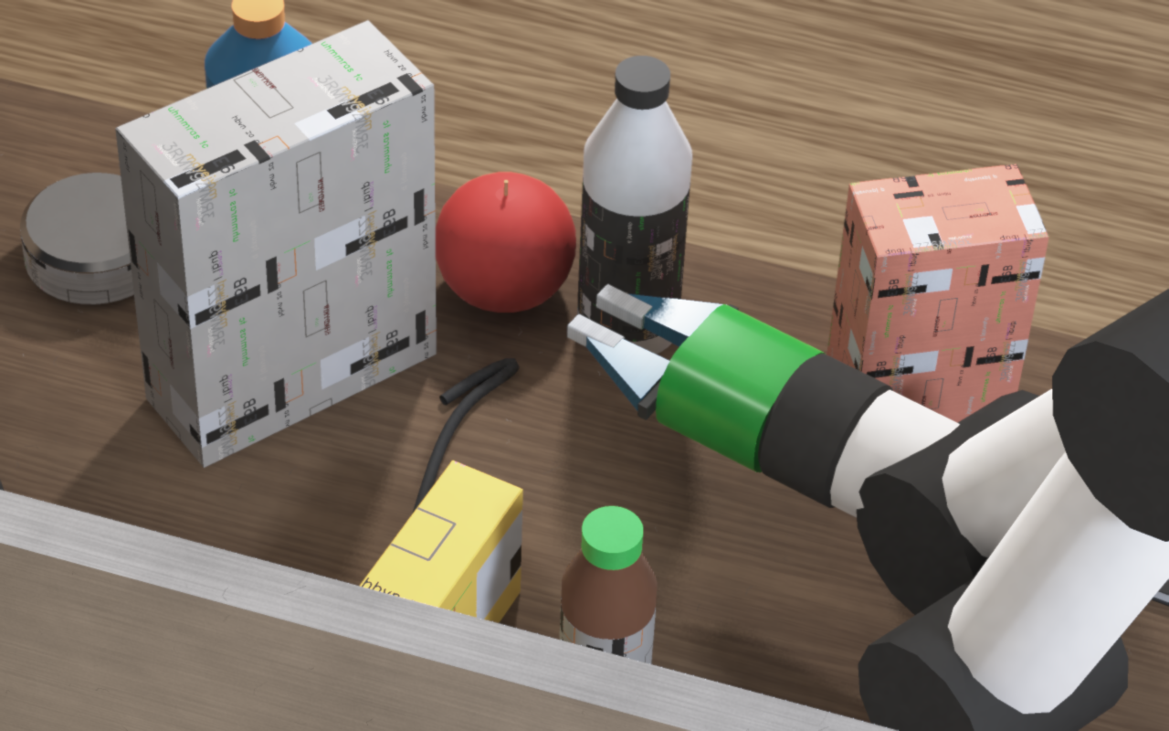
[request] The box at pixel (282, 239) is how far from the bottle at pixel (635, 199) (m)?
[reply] 0.20
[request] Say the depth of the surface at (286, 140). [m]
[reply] 1.52
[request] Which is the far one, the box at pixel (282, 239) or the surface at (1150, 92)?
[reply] surface at (1150, 92)
